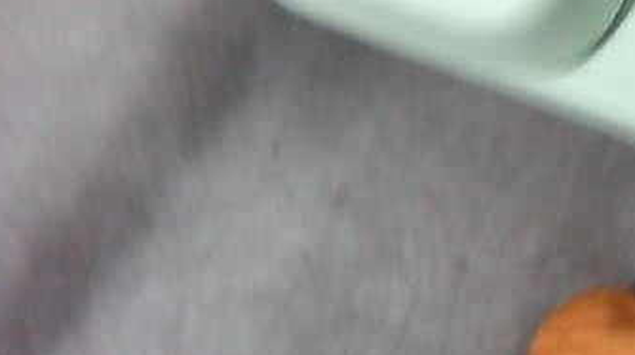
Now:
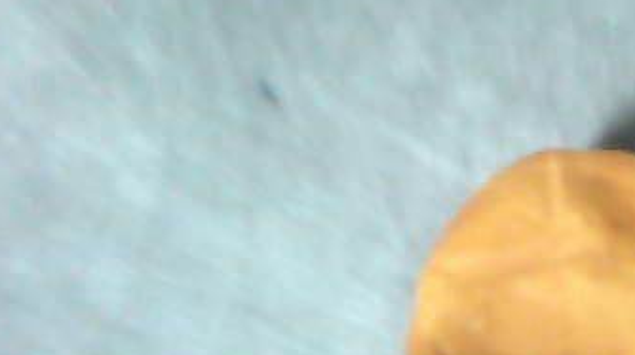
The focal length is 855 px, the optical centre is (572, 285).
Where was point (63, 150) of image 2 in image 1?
[363, 293]
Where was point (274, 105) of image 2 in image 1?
[466, 269]
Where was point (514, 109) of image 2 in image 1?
[577, 268]
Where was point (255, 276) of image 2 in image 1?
[448, 352]
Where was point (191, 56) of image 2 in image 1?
[430, 247]
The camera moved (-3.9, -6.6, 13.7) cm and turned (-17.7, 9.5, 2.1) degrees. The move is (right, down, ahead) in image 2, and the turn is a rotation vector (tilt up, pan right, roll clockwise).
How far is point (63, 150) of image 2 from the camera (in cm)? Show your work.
Same point in image 1: (363, 293)
Lens distortion: small
Corrected for the turn = (363, 293) rotated by (17.7, -9.5, -2.1) degrees = (185, 24)
Disparity in y = 24 - 150 = -126 px
Pixels from centre = 24 - 285 = -261 px
Depth = (focal length * move down - pixels from centre * move ahead) / disparity = (855 * (-6.6) - (-261) * 13.7) / (-126) = (-5643 - (-3575.7)) / (-126) = -2067.3 / (-126) = 16.4 cm
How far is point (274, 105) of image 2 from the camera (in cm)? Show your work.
Same point in image 1: (466, 269)
Lens distortion: small
Corrected for the turn = (466, 269) rotated by (17.7, -9.5, -2.1) degrees = (300, -5)
Disparity in y = -5 - 105 = -110 px
Pixels from centre = -5 - 285 = -290 px
Depth = (focal length * move down - pixels from centre * move ahead) / disparity = (855 * (-6.6) - (-290) * 13.7) / (-110) = (-5643 - (-3973)) / (-110) = -1670 / (-110) = 15.2 cm
